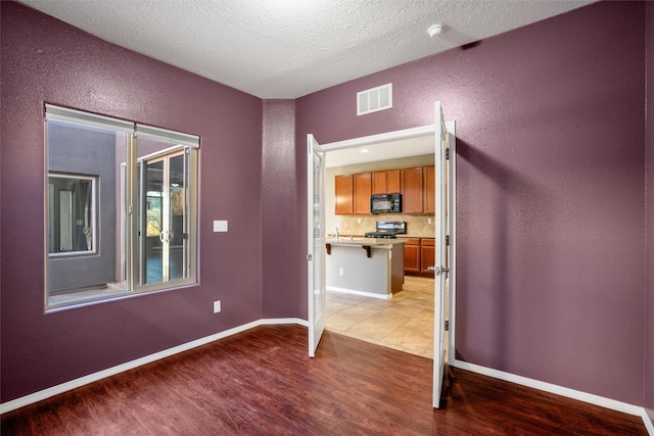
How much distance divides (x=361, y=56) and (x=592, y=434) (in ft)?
10.4

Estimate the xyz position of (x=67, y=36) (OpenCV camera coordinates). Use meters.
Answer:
(-1.94, -1.36, 2.21)

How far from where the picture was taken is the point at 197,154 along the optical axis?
10.0ft

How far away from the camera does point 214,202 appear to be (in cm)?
316

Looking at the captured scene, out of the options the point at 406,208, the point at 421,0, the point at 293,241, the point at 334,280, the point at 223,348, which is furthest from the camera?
the point at 406,208

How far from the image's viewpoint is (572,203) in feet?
6.96

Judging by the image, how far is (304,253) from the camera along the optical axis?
3609 millimetres

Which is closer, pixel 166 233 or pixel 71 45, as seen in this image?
pixel 71 45

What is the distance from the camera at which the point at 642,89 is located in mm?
1912

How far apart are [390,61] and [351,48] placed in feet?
1.49

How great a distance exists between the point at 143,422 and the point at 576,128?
11.5 ft

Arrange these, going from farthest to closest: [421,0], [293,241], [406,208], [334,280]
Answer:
[406,208]
[334,280]
[293,241]
[421,0]

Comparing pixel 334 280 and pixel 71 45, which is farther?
pixel 334 280

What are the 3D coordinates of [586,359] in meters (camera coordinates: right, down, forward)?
(1.80, 0.99, 2.06)

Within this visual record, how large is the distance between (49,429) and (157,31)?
2.81 metres

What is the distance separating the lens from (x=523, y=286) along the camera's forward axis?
229 centimetres

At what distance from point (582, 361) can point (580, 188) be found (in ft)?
4.00

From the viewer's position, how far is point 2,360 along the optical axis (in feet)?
6.37

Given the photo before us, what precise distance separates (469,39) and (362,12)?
981 mm

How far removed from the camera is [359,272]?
197 inches

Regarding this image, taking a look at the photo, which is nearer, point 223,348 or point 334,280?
point 223,348

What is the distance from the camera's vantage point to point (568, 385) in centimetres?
212

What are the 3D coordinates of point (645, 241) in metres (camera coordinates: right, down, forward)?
(2.06, 0.15, 1.91)
